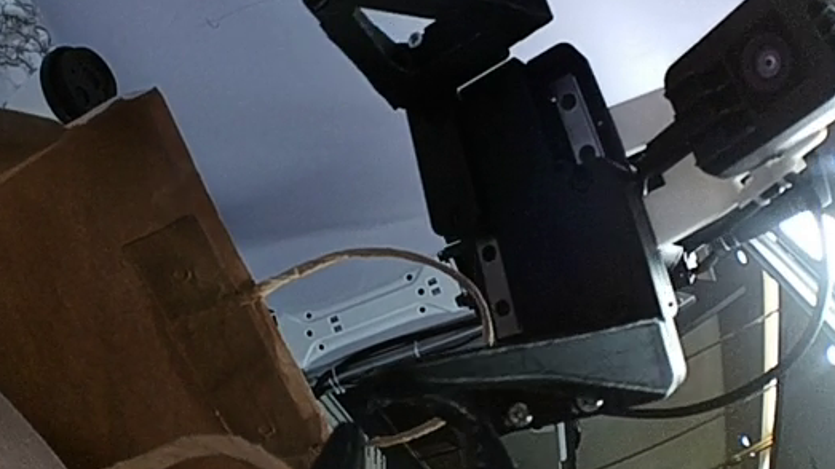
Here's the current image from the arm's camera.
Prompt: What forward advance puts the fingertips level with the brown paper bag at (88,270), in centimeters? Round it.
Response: 10

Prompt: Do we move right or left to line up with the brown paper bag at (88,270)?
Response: left

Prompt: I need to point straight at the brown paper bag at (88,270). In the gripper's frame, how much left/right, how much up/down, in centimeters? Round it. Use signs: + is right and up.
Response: [-14, -4]

